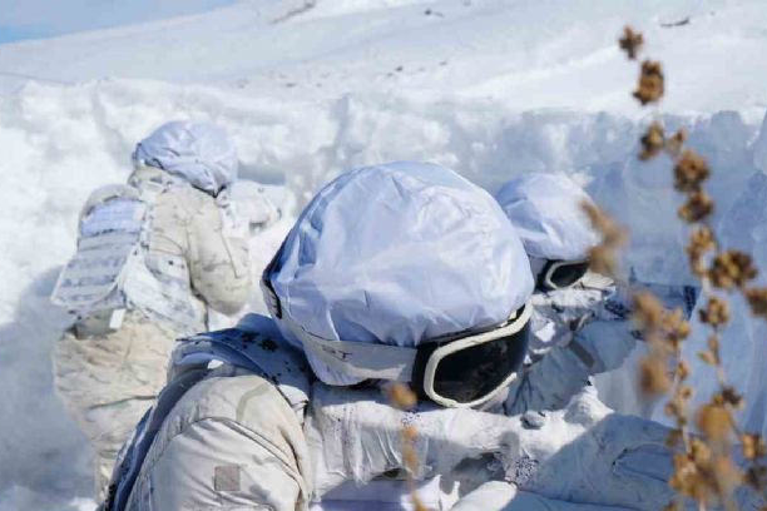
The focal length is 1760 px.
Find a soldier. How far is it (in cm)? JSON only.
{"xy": [146, 279], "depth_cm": 404.3}
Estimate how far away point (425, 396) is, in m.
2.211
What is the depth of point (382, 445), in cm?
221.0
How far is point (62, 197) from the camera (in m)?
5.150
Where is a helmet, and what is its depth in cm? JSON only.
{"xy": [405, 284], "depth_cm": 211.1}
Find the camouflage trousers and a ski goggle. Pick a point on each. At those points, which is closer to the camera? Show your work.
Camouflage trousers: pixel (112, 382), depth ≈ 404.9 cm
Ski goggle: pixel (436, 362), depth ≈ 216.9 cm
Comparison: 216.9 < 404.9
Closer to the camera: ski goggle
